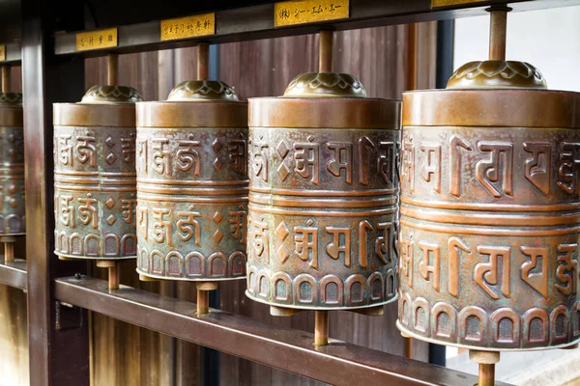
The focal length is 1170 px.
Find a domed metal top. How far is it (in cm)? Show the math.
Position in the image: (497, 75)
Endpoints: (451, 75), (542, 76)
Span in the image = √((542 - 451)² + (76 - 75)²) = 91 px
Physical span ≈ 12.0 cm
Depth = focal length × physical span / span in the image = 1170 × 12.0 / 91 = 154.3 cm
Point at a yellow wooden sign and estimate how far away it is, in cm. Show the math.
Position in the image: (188, 27)
Endpoints: (161, 31), (215, 22)
Span in the image = √((215 - 161)² + (31 - 22)²) = 55 px
Physical span ≈ 9.2 cm
Depth = focal length × physical span / span in the image = 1170 × 9.2 / 55 = 195.7 cm
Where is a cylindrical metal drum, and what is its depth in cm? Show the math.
Position in the image: (324, 196)
Endpoints: (320, 308), (326, 72)
Span in the image = √((326 - 320)² + (308 - 72)²) = 236 px
Physical span ≈ 34.6 cm
Depth = focal length × physical span / span in the image = 1170 × 34.6 / 236 = 171.5 cm
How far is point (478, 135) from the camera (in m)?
1.508
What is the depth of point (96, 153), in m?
2.113
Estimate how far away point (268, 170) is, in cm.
172.9
